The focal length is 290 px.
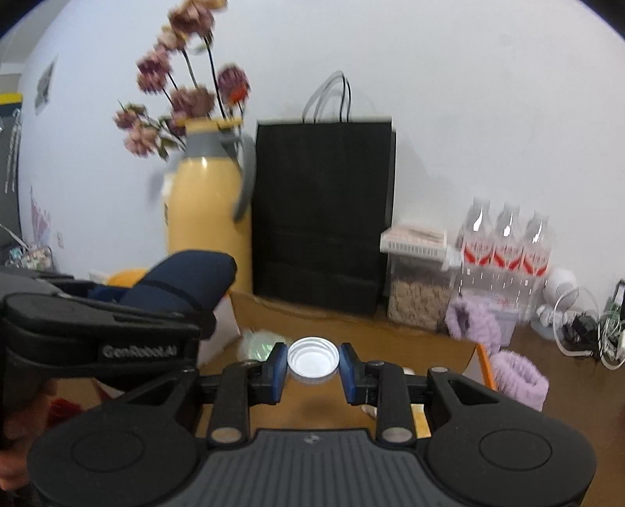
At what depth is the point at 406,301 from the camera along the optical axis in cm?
45.9

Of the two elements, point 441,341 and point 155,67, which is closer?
point 441,341

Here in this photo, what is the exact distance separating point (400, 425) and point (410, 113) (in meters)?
0.57

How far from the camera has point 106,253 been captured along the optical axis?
955mm

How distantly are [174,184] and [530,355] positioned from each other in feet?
2.14

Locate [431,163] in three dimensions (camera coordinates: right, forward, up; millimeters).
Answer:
(226, 491, 227)

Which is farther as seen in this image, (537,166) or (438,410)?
(537,166)

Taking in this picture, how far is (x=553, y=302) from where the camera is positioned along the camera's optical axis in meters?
0.41

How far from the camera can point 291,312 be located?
0.36 meters

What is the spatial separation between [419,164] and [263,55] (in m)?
0.44

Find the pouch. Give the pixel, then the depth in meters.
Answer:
(184,284), 0.190 meters

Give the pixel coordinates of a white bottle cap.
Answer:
[313,360]

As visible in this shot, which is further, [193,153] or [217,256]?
[193,153]

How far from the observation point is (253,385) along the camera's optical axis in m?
0.10

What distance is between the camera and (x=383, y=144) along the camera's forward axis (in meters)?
0.40

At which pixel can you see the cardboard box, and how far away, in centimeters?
(351, 325), 33.8 centimeters

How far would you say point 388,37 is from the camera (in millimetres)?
422

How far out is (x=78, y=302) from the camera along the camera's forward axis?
0.10 metres

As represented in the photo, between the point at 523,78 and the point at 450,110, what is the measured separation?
0.633 feet

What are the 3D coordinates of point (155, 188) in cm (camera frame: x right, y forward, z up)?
(-47.8, 75.4, 28.2)
